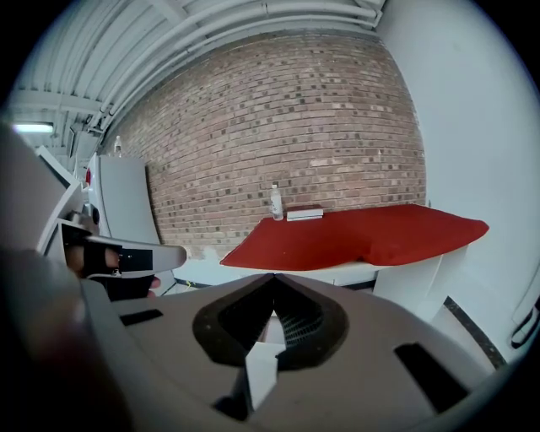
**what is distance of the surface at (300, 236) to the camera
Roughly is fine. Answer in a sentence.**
In camera coordinates, the surface at (300, 236) has a depth of 20 in.

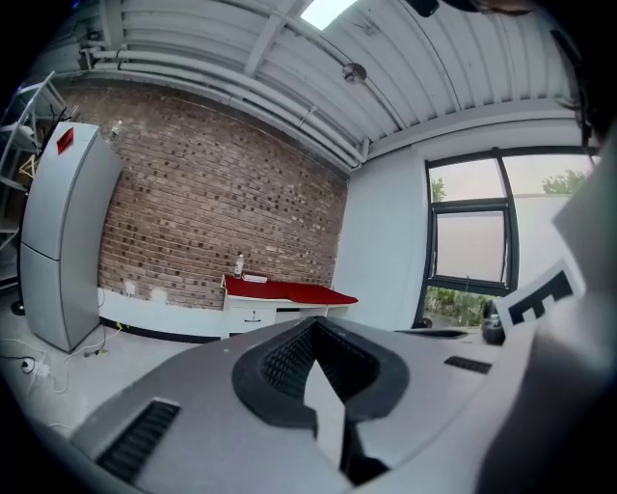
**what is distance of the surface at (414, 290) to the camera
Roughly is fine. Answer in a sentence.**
In camera coordinates, the surface at (414, 290) has a depth of 48 in.

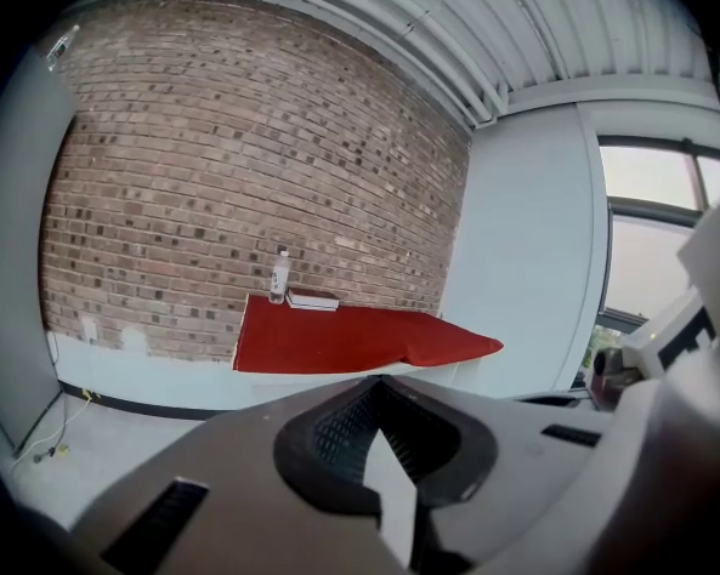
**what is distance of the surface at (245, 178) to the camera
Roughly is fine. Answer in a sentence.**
In camera coordinates, the surface at (245, 178) has a depth of 27 in.

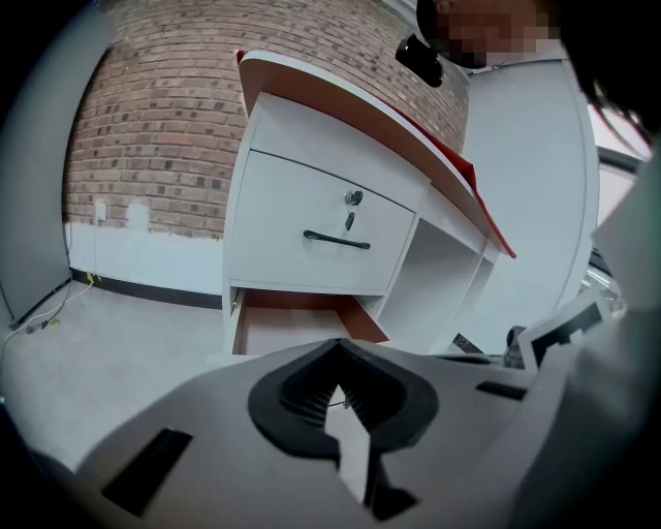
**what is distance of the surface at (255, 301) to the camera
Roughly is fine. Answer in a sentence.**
In camera coordinates, the surface at (255, 301) has a depth of 16 in.

